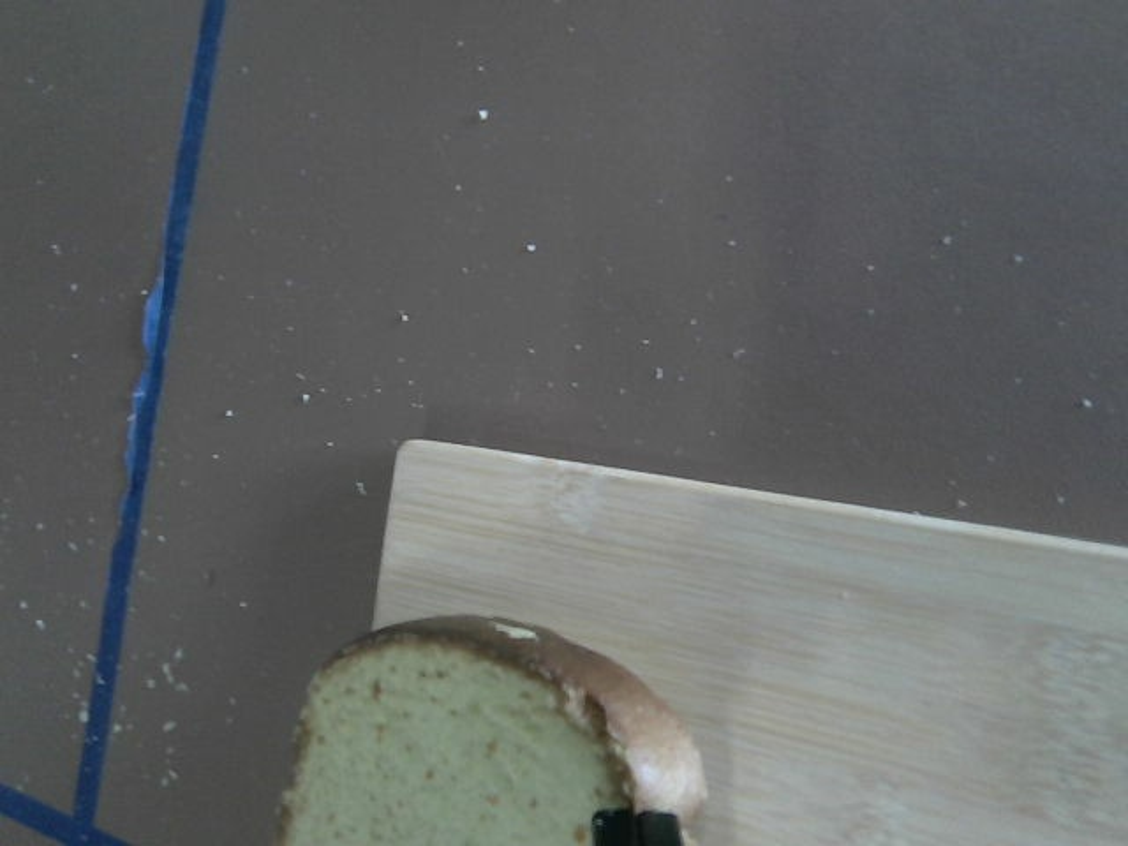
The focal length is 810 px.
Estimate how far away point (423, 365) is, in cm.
24.0
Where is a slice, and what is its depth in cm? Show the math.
Position in the image: (452, 730)
Opposite edges: (298, 731), (684, 731)
Apparent size = 684 − 298 = 386 px
Real size ≈ 8.1 cm
Distance from the camera = focal length × real size / apparent size = 810 × 8.1 / 386 = 17.0 cm
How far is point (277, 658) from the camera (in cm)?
25.2
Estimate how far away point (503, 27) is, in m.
0.237
